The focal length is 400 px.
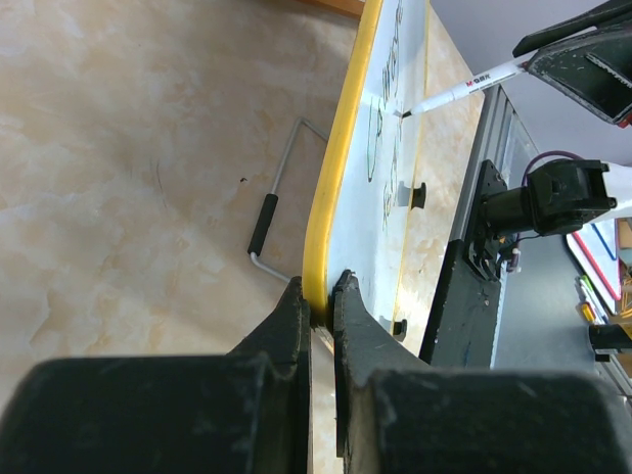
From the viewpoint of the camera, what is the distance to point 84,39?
240mm

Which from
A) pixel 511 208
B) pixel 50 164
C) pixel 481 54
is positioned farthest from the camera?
pixel 481 54

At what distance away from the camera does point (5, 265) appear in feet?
0.65

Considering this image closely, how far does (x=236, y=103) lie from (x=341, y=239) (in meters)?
0.22

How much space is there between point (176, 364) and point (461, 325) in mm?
492

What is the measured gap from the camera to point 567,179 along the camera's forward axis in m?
0.47

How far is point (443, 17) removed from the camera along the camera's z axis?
67.7 cm

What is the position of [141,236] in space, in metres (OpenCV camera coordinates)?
(-0.106, 0.000, 0.244)

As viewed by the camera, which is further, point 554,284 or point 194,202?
point 554,284

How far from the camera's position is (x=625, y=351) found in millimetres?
783

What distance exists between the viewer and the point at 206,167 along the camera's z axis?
0.28m

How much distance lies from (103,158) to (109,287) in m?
0.08

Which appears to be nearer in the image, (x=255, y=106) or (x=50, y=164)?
(x=50, y=164)

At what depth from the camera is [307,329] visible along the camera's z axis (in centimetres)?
9.8

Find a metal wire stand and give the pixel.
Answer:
[264,221]

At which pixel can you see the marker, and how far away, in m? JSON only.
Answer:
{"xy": [464, 89], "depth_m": 0.262}

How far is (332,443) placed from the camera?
0.32m

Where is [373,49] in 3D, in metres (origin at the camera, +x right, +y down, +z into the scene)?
(0.021, -0.067, 0.141)

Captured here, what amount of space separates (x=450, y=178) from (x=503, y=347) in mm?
249
